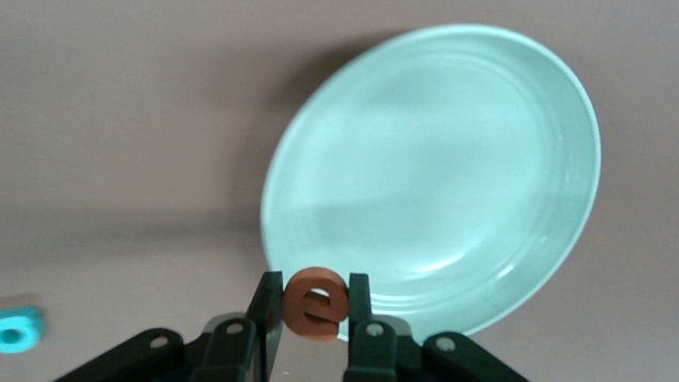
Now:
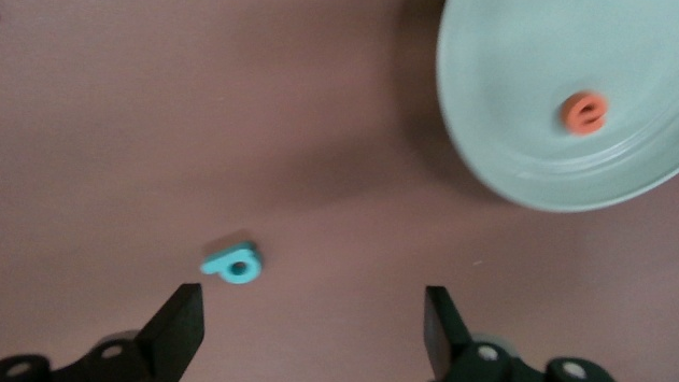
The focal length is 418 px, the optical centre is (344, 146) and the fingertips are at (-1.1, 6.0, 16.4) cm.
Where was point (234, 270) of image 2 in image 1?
[6, 336]
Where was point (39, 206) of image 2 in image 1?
out of view
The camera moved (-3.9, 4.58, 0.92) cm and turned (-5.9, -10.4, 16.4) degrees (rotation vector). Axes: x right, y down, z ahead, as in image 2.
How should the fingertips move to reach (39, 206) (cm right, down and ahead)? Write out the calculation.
Same point in image 1: out of view, so can't triangulate
Depth ≈ 23.0 cm
Right of the camera ≈ -17.1 cm
Down from the camera ≈ 3.3 cm
Offset = (right, down, depth) − fingertips = (-17.1, 3.3, 23.0) − (-1.1, 6.0, 16.4) = (-16.0, -2.7, 6.6) cm
Between the fingers? no
